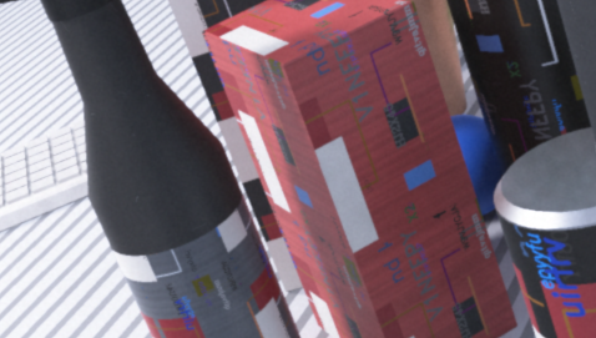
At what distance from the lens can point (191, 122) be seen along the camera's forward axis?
54.4cm

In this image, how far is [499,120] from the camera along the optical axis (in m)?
0.637

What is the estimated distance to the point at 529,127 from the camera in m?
0.625

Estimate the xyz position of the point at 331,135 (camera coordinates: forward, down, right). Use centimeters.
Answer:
(54.9, -1.4, 1.4)

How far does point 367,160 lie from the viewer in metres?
0.559

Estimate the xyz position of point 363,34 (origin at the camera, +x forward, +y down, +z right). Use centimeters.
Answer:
(54.4, -5.5, 2.7)

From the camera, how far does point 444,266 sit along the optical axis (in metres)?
0.589

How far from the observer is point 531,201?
0.483 m

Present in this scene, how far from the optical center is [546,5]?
0.592 m

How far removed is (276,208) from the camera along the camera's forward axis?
0.644 metres
